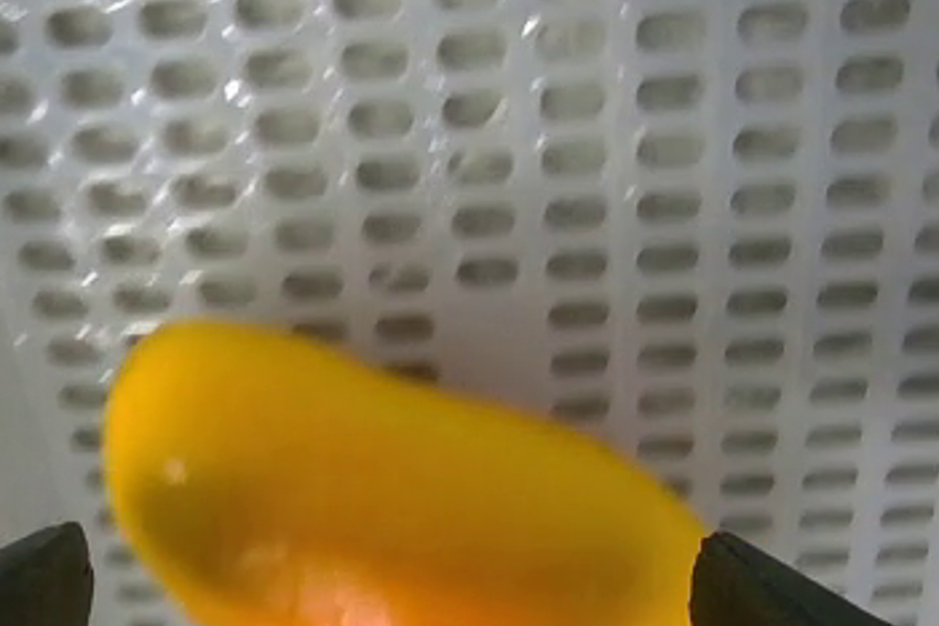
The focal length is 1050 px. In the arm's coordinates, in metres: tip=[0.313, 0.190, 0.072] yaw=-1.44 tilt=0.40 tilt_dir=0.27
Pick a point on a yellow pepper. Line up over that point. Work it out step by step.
Yellow pepper: at (437, 563)
Where the gripper would land: (387, 525)
Error right in the picture ≈ 0.007 m
Error up in the picture ≈ -0.005 m
Picture right, in the arm's axes = (cos(yaw), sin(yaw)) = (cos(-1.44), sin(-1.44)) = (0.130, -0.991)
Picture up, in the arm's axes = (-sin(yaw), cos(yaw)) = (0.991, 0.130)
Move = error right × picture right + error up × picture up = 0.007 × (0.130, -0.991) + (-0.005) × (0.991, 0.130) = (-0.004, -0.008) m
New position = tip + move = (0.313, 0.190) + (-0.004, -0.008) = (0.309, 0.182) m
Length of the move = √((-0.004)² + (-0.008)²) = 0.009 m
Lined up before moving (within 0.02 m)? 0.009 < 0.02, so yes
